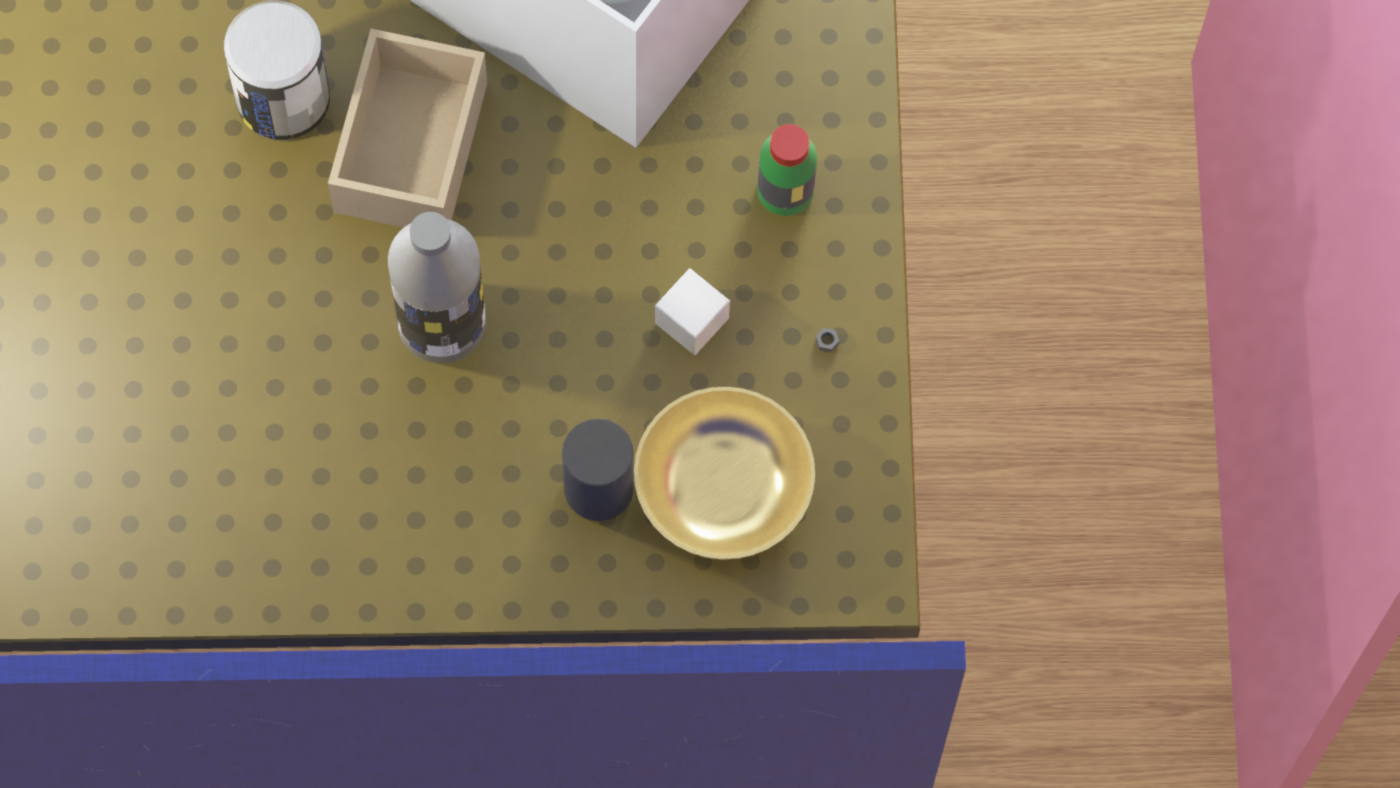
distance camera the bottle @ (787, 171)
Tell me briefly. Depth: 3.14 meters.
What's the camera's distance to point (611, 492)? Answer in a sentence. The depth is 3.06 meters.
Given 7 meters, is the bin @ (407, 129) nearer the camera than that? yes
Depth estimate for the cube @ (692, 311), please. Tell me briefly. 3.14 meters or so.
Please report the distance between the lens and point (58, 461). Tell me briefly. Roughly 3.13 meters from the viewpoint.
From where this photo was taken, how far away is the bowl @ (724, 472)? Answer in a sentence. Its depth is about 3.13 meters.
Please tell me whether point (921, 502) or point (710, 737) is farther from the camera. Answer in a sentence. It's point (921, 502).
